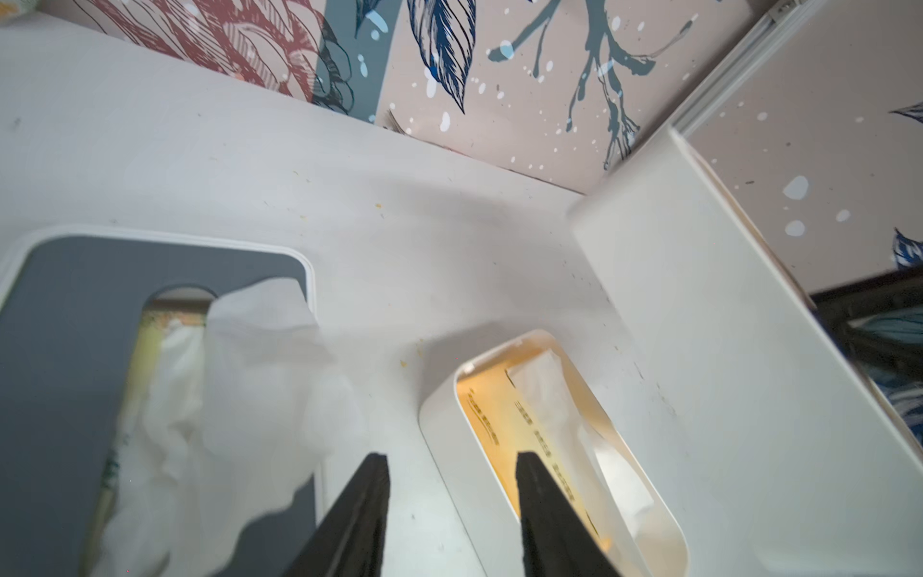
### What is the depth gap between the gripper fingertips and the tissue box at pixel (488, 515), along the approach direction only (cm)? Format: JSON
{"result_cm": 5.7}

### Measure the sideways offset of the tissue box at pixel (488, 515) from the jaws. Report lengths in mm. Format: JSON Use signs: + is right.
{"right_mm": 21}

